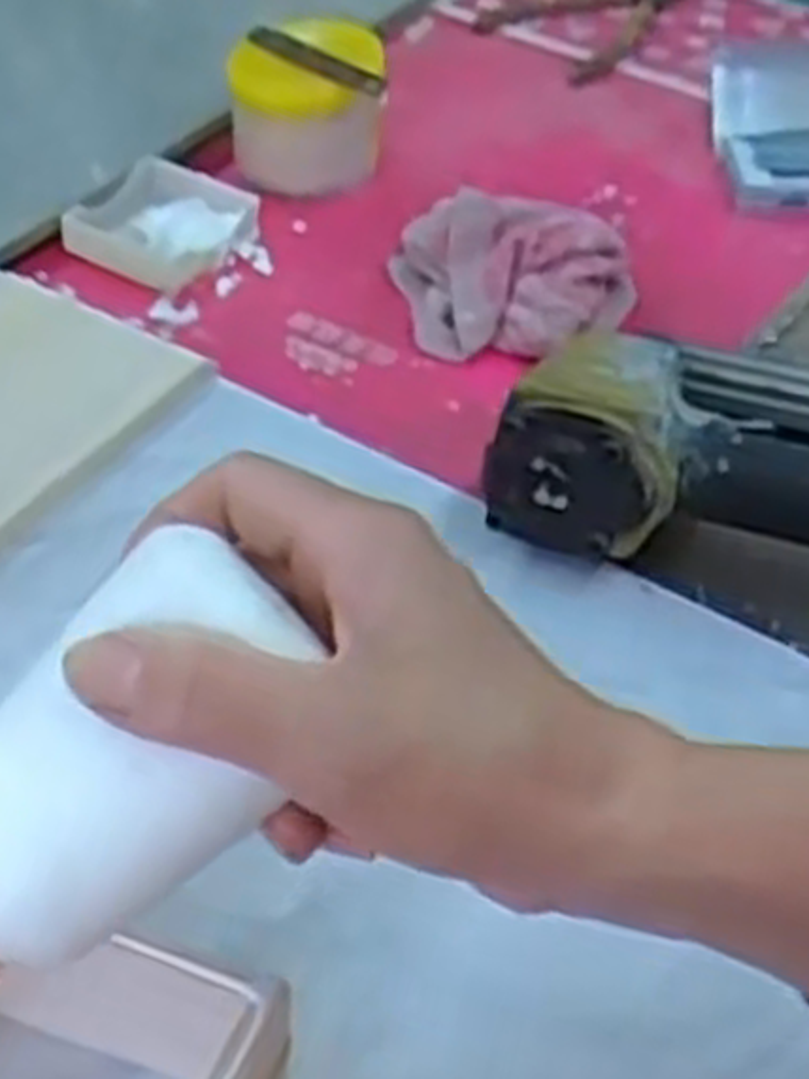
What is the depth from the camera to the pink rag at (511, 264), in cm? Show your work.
Opposite edges: (387, 273), (631, 273)
True size across the view ≈ 11.2 cm
Size in pixels = 631 - 387 = 244 px
Focal length ≈ 1500 px
Distance from the camera = focal length × true size / size in pixels = 1500 × 11.2 / 244 = 68.9 cm
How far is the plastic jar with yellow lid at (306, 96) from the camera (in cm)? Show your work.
Opposite edges: (306, 16), (306, 197)
True size across the view ≈ 9.5 cm
Size in pixels = 197 - 16 = 181 px
Distance from the camera = focal length × true size / size in pixels = 1500 × 9.5 / 181 = 78.7 cm
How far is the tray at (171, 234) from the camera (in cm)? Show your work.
Opposite edges: (69, 208), (221, 267)
True size across the view ≈ 8.1 cm
Size in pixels = √((221 - 69)² + (267 - 208)²) = 163 px
Distance from the camera = focal length × true size / size in pixels = 1500 × 8.1 / 163 = 74.5 cm
